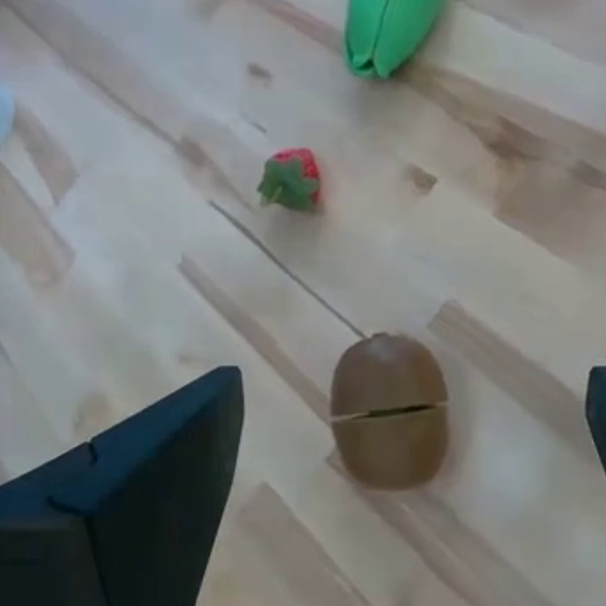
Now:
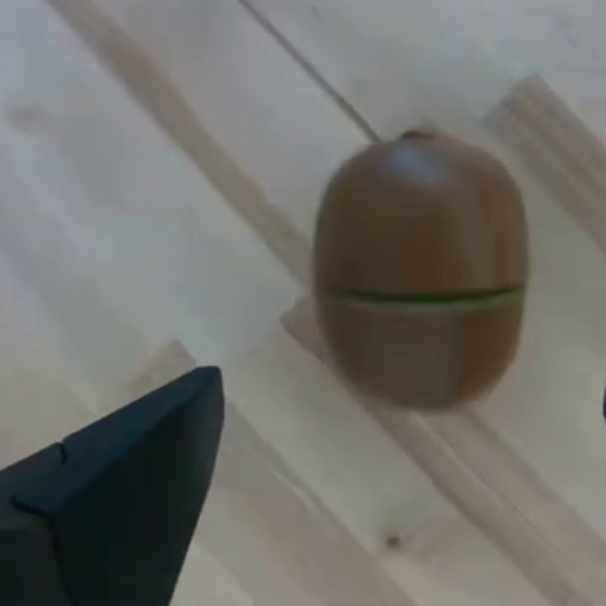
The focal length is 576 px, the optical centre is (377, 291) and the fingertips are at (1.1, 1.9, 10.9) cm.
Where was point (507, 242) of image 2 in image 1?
[429, 379]
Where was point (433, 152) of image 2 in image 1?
[388, 340]
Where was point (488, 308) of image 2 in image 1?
[423, 415]
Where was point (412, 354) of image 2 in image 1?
[381, 444]
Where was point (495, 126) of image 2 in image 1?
[434, 328]
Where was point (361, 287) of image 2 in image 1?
[353, 411]
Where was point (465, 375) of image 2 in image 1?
[419, 460]
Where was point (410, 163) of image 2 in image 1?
[377, 346]
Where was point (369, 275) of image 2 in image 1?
[357, 404]
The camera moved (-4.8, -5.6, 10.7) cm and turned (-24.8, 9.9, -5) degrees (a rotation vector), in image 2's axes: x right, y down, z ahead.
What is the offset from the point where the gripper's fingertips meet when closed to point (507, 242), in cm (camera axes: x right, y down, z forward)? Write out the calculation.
Match in image 1: (429, 379)
Lens distortion: small
Without the rotation = (429, 379) rotated by (24.8, -9.9, 5) degrees = (331, 124)
Parallax in x = 331 − 507 = -176 px
Pixels from centre = 331 − 377 = -46 px
Depth = (focal length × move right − pixels from centre × move ahead) / parallax = (576 × (-4.8) − (-46) × 10.7) / (-176) = (-2764.8 − (-492.2)) / (-176) = -2272.6 / (-176) = 12.9 cm
Right of the camera = (x − centre x) × depth / focal length = (507 − 377) × 12.9 / 576 = 2.9 cm
Down from the camera = (y − centre y) × depth / focal length = (242 − 291) × 12.9 / 576 = -1.1 cm
From the fingertips = (right, down, depth) − fingertips = (2.9, -1.1, 12.9) − (1.1, 1.9, 10.9) = (1.8, -3.0, 2.0) cm
Between the fingers? no
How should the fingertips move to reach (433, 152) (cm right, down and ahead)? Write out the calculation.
Match in image 1: (388, 340)
Lens distortion: small
Without the rotation = (388, 340) rotated by (24.8, -9.9, 5) degrees = (291, 77)
Parallax in x = 291 − 433 = -142 px
Pixels from centre = 291 − 377 = -86 px
Depth = (focal length × move right − pixels from centre × move ahead) / parallax = (576 × (-4.8) − (-86) × 10.7) / (-142) = (-2764.8 − (-920.2)) / (-142) = -1844.6 / (-142) = 13.0 cm
Right of the camera = (x − centre x) × depth / focal length = (433 − 377) × 13.0 / 576 = 1.3 cm
Down from the camera = (y − centre y) × depth / focal length = (152 − 291) × 13.0 / 576 = -3.1 cm
From the fingertips = (right, down, depth) − fingertips = (1.3, -3.1, 13.0) − (1.1, 1.9, 10.9) = (0.2, -5.0, 2.1) cm
Between the fingers? no
